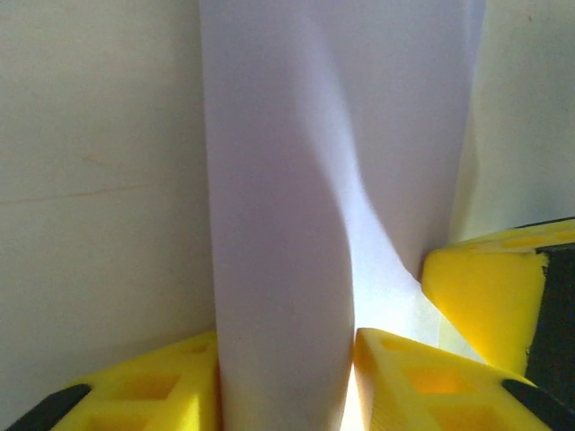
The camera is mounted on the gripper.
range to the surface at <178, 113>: 8cm.
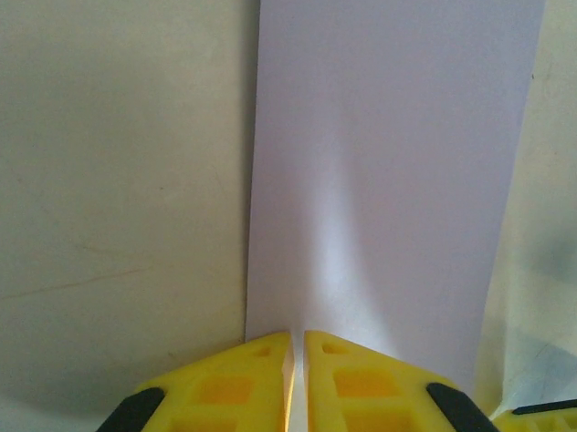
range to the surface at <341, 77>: 8cm.
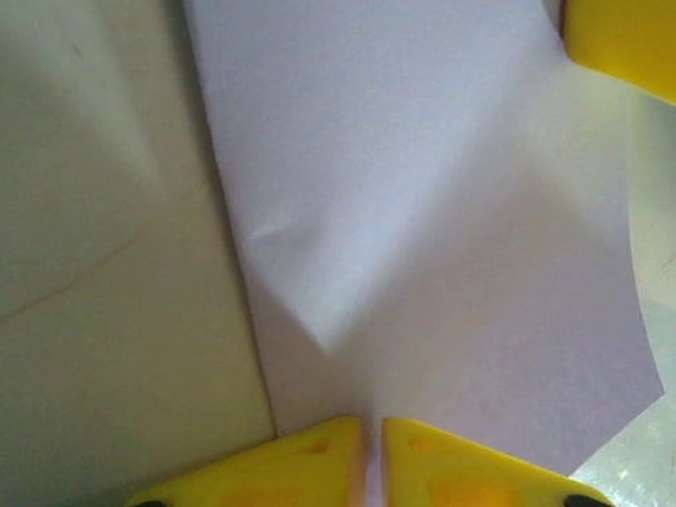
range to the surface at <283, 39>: 6cm.
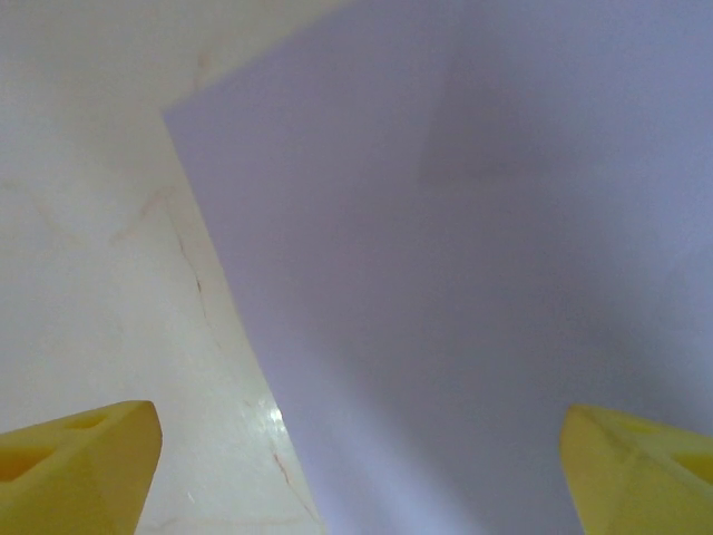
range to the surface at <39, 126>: 17cm.
